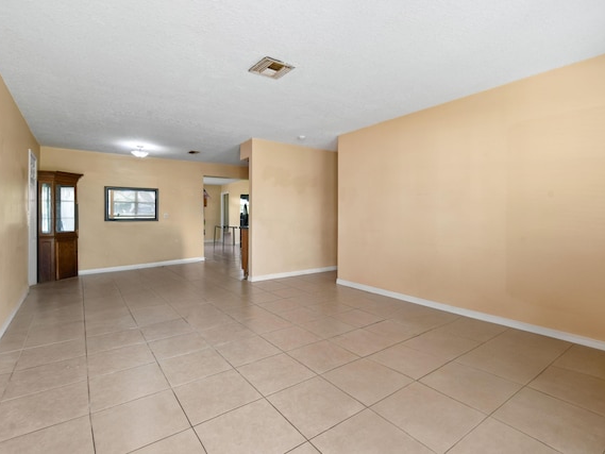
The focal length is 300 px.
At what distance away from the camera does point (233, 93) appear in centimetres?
342

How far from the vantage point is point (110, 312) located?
376 cm

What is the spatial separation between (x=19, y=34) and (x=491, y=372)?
4.53 metres

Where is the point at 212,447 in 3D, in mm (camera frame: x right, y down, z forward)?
(-483, 1170, 1578)

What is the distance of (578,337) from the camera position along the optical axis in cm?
296

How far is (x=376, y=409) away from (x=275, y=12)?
274 centimetres

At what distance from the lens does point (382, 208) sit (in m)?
4.69

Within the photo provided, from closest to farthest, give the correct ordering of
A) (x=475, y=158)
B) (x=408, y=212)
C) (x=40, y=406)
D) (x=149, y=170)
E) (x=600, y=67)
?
(x=40, y=406), (x=600, y=67), (x=475, y=158), (x=408, y=212), (x=149, y=170)

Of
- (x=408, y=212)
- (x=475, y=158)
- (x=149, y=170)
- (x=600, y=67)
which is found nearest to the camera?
(x=600, y=67)

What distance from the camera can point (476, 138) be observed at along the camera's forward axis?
3.62 m

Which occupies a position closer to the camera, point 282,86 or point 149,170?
point 282,86

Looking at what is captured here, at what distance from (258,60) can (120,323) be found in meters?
3.18

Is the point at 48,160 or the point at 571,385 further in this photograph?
the point at 48,160

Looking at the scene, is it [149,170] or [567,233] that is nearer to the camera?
[567,233]

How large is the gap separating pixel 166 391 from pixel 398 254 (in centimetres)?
345

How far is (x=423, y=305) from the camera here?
13.6ft

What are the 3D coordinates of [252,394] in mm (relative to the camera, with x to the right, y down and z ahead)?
(-348, 1157, 2057)

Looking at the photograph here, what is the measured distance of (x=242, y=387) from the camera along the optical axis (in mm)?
2143

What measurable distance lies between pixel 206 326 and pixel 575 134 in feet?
13.7

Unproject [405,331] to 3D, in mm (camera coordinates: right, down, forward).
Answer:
(1096, 1114, 3257)

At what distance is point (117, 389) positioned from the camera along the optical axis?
2.08 meters

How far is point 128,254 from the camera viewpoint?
678 centimetres

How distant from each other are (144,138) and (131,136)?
210 millimetres
